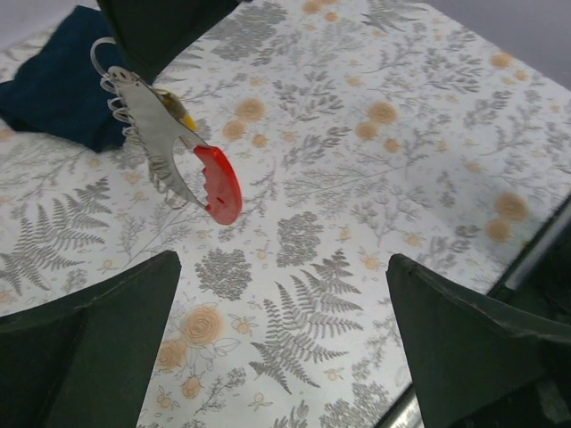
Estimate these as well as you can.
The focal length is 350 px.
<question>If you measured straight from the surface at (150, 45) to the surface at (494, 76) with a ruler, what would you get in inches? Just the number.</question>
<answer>21.5</answer>
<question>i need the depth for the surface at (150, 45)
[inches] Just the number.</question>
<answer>5.5</answer>
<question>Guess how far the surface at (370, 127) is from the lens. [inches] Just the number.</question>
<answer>18.5</answer>
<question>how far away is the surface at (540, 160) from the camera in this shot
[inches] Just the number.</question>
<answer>17.9</answer>
